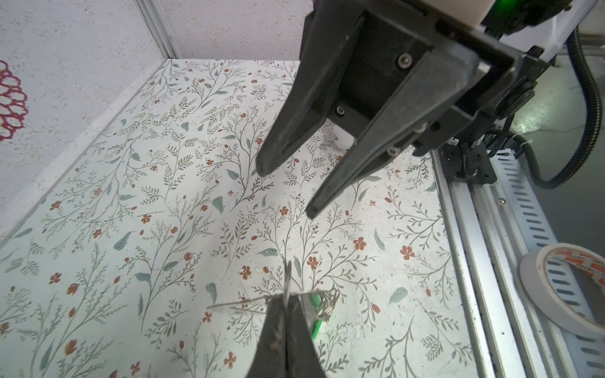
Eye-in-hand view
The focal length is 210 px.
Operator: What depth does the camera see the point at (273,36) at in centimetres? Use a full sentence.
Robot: The camera's distance to the point at (273,36) comes out to 62.5cm.
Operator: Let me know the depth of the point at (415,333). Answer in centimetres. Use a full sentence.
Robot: In camera coordinates, the point at (415,333) has a depth of 24.6cm.
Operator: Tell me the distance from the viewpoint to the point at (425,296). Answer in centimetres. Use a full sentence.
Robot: From where the picture was taken, the point at (425,296) is about 26.5cm away.
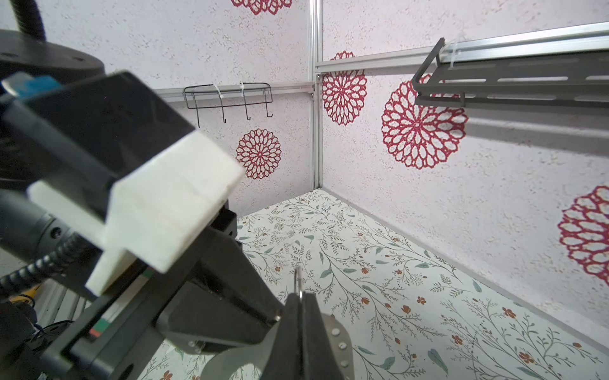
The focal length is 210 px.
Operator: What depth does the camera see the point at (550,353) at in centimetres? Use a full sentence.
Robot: The camera's distance to the point at (550,353) comes out to 32.9cm.
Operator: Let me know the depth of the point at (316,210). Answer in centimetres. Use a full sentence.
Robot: In camera coordinates, the point at (316,210) has a depth of 72.3cm.
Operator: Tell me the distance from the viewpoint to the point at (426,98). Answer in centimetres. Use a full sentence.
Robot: From where the picture was taken, the point at (426,98) is about 40.8cm away.
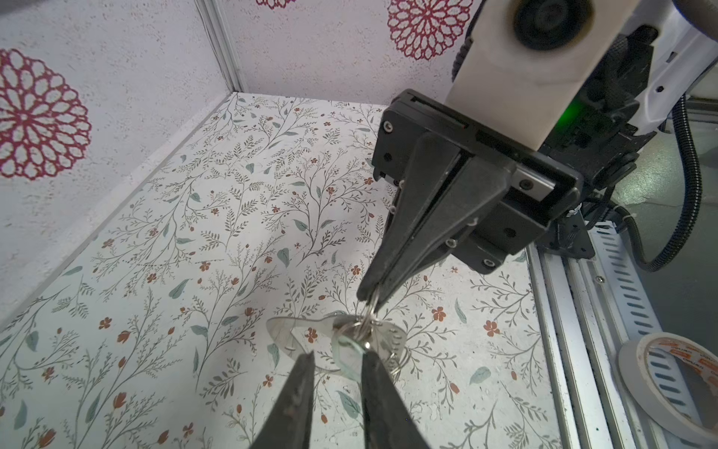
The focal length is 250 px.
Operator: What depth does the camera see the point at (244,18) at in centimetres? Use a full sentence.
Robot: The camera's distance to the point at (244,18) comes out to 64.8cm.
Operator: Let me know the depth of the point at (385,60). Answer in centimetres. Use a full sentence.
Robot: In camera coordinates, the point at (385,60) has a depth of 63.3cm.
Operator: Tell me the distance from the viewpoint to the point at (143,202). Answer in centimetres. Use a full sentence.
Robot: From where the picture was taken, the point at (143,202) is about 48.8cm away.
